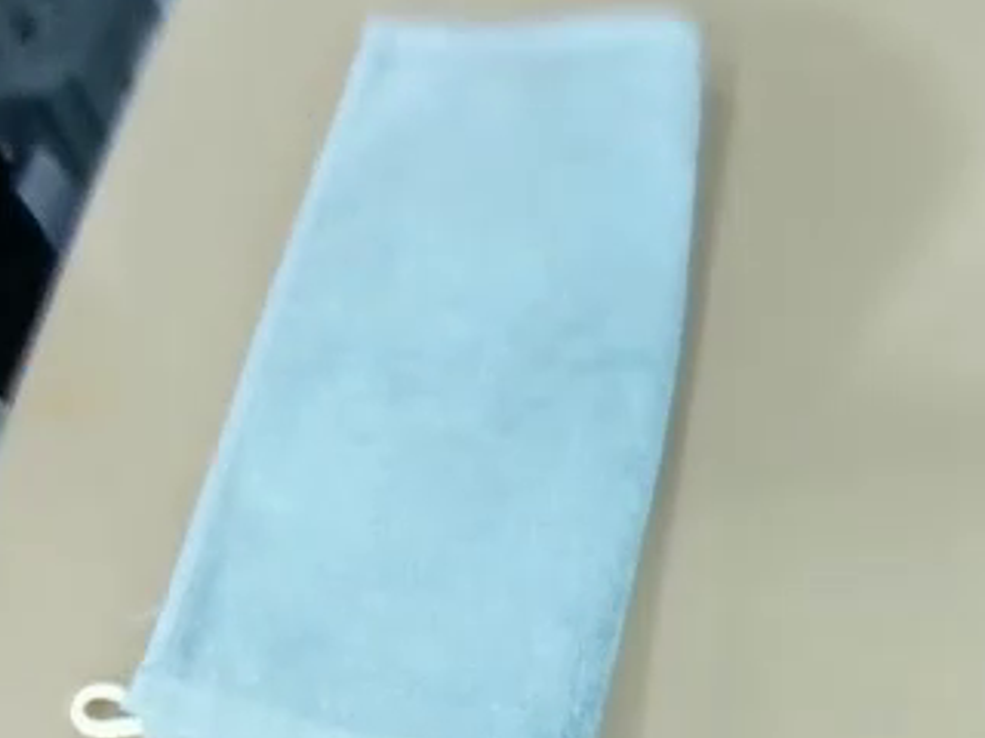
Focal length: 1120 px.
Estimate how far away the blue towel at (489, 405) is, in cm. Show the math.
Real size: about 17.4 cm
Opposite edges: (251, 348), (664, 448)
Size in pixels = sqrt((664 - 251)^2 + (448 - 348)^2) = 425 px
Depth = focal length * real size / size in pixels = 1120 * 17.4 / 425 = 45.9 cm
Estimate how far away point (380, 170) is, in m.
0.49
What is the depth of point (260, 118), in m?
0.51
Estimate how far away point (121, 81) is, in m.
1.27
